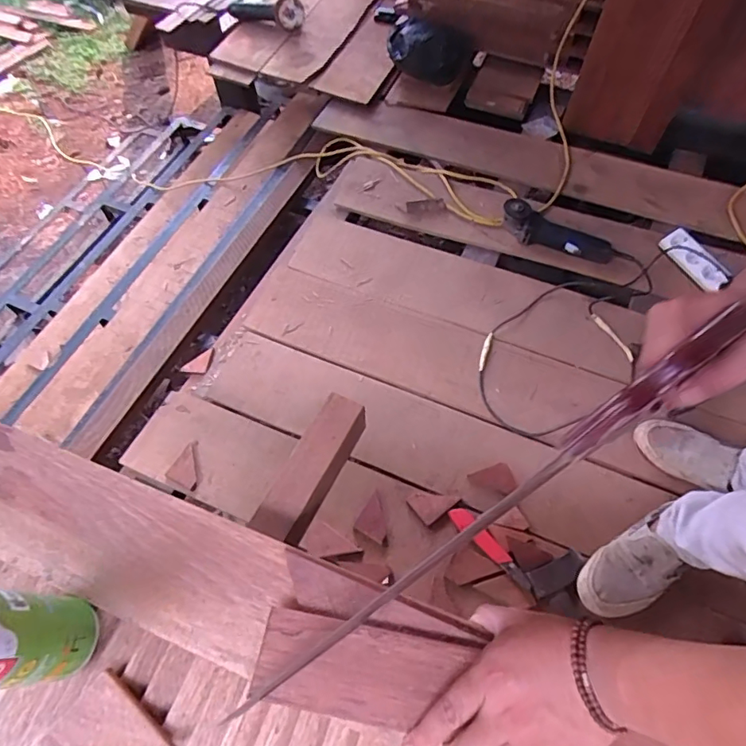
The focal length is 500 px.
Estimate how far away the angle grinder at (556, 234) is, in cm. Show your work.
Endpoints: (502, 207), (610, 261)
Physical size ~ 29.4 cm
Apparent size = sqrt((610 - 502)**2 + (261 - 207)**2) = 121 px
Distance = focal length * physical size / apparent size = 500 * 29.4 / 121 = 121.5 cm
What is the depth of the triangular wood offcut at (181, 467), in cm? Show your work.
Endpoints: (190, 442), (190, 492)
Physical size ~ 9.8 cm
Apparent size = 492 - 442 = 50 px
Distance = focal length * physical size / apparent size = 500 * 9.8 / 50 = 98.0 cm
